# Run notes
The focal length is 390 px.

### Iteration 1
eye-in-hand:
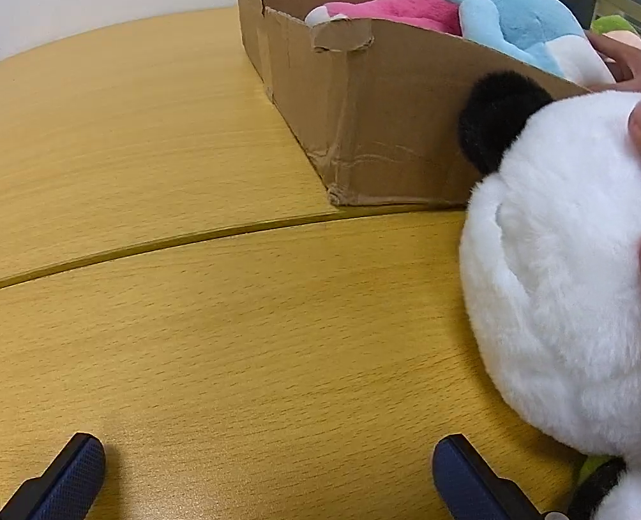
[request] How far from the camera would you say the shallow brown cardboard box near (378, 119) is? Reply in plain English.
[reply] It's roughly 0.16 metres from the lens.
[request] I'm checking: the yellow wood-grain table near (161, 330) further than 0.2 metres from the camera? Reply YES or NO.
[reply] NO
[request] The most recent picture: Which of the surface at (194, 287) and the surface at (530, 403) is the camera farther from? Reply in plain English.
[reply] My answer is the surface at (194, 287).
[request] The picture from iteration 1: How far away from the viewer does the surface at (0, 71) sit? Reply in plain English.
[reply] It's roughly 0.46 metres from the lens.

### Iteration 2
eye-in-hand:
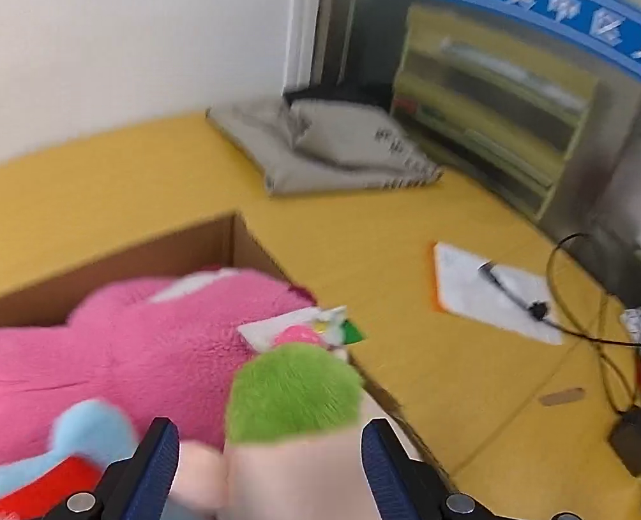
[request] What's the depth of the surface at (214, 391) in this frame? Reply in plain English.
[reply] The depth is 0.17 metres.
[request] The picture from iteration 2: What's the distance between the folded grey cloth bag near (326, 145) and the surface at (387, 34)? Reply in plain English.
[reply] I'd say 0.36 metres.
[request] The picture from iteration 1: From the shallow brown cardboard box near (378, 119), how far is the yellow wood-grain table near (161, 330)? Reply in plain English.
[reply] I get 0.12 metres.
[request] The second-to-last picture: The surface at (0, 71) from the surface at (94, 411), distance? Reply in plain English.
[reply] They're about 0.71 metres apart.
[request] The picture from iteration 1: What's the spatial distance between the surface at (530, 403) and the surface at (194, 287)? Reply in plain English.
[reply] Straight line: 0.13 metres.
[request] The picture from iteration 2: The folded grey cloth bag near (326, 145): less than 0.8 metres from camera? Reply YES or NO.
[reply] YES
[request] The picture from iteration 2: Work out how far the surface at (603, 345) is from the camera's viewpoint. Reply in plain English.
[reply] I'd say 0.39 metres.
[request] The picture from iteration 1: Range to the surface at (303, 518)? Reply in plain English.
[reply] It's roughly 0.10 metres from the lens.
